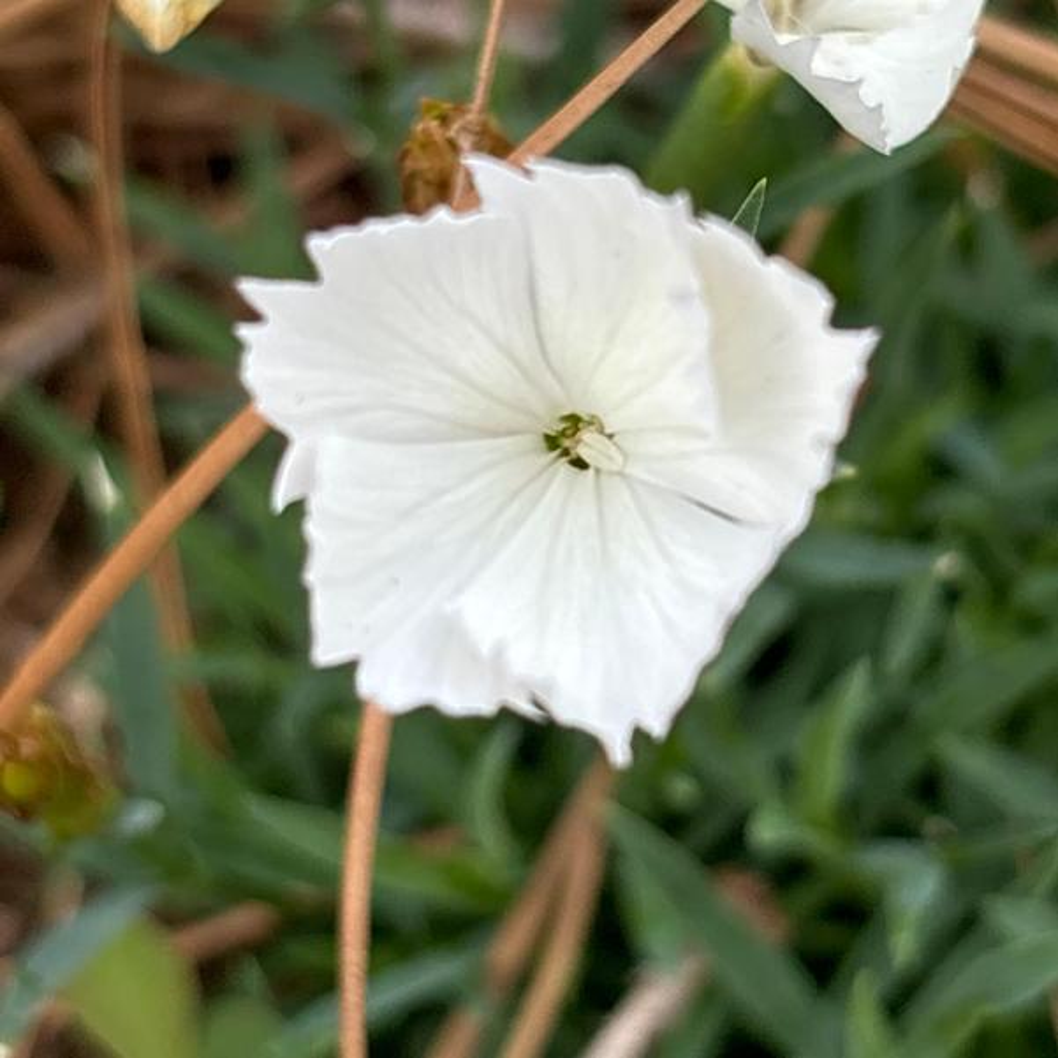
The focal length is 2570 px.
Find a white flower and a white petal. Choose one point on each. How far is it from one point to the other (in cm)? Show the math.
White flower: at (548, 440), depth ~ 12.6 cm
White petal: at (402, 335), depth ~ 11.9 cm
Difference across the image ~ 0.8 cm
Depth difference = 12.6 - 11.9 = 0.7 cm
Distance = sqrt(difference across the image**2 + depth difference**2) = sqrt(0.8**2 + 0.7**2) = 1.1 cm
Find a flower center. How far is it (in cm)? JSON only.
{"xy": [585, 442], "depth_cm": 12.3}
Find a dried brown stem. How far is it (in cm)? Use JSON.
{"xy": [648, 1011], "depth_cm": 16.1}
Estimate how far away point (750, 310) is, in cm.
11.3
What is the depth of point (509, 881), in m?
0.169
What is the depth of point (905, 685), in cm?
17.7
